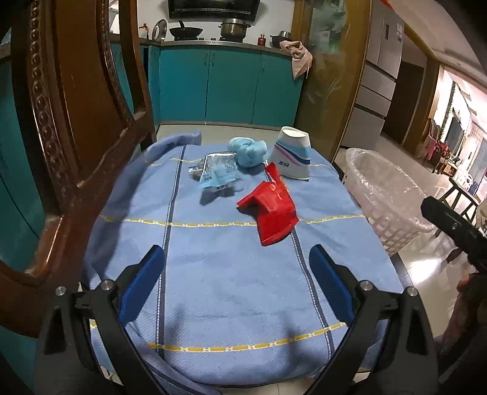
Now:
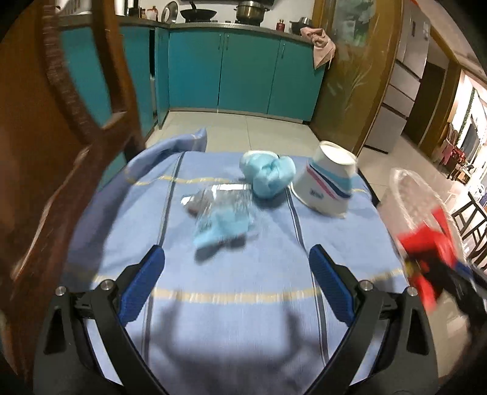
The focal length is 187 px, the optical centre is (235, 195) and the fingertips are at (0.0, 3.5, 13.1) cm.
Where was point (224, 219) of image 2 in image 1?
[219, 175]
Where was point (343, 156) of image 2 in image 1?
[299, 133]
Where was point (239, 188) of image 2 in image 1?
[228, 155]
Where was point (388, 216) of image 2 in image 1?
[354, 188]
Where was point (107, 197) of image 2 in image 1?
[133, 171]
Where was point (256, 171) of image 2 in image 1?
[238, 147]
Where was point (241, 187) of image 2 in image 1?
[229, 155]
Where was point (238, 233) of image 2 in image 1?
[229, 181]
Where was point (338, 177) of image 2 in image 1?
[296, 148]
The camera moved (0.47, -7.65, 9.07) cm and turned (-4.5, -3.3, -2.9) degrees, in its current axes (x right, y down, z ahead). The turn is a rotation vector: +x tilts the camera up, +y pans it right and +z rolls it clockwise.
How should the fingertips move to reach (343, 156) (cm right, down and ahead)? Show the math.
Match in image 1: (299, 133)
Lens distortion: large, but it has little effect on this depth
Corrected for the turn = (299, 133) rotated by (4.5, 3.3, 2.9) degrees = (317, 118)
Shift in y = 118 - 156 = -38 px
Pixels from centre = 118 - 195 = -77 px
Depth = (focal length * move down - pixels from centre * move ahead) / shift = (187 * (-7.65) - (-77) * 9.07) / (-38) = (-1430.55 - (-698.39)) / (-38) = -732.16 / (-38) = 19.3 cm
Right of the camera ≈ 12.8 cm
Down from the camera ≈ -4.6 cm
Offset = (right, down, depth) - fingertips = (12.8, -4.6, 19.3) - (0.0, 3.5, 13.1) = (12.8, -8.1, 6.2) cm
Between the fingers? no
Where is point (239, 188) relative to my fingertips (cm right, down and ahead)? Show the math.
Match in image 1: (228, 155)
Lens distortion: small
Corrected for the turn = (228, 155) rotated by (4.5, 3.3, 2.9) degrees = (241, 139)
Shift in y = 139 - 188 = -49 px
Pixels from centre = 139 - 195 = -56 px
Depth = (focal length * move down - pixels from centre * move ahead) / shift = (187 * (-7.65) - (-56) * 9.07) / (-49) = (-1430.55 - (-507.92)) / (-49) = -922.63 / (-49) = 18.8 cm
Right of the camera = (x - centre x) * depth / focal length = (239 - 235) * 18.8 / 187 = 0.4 cm
Down from the camera = (y - centre y) * depth / focal length = (188 - 195) * 18.8 / 187 = -0.7 cm
Offset = (right, down, depth) - fingertips = (0.4, -0.7, 18.8) - (0.0, 3.5, 13.1) = (0.4, -4.2, 5.7) cm
Between the fingers? no
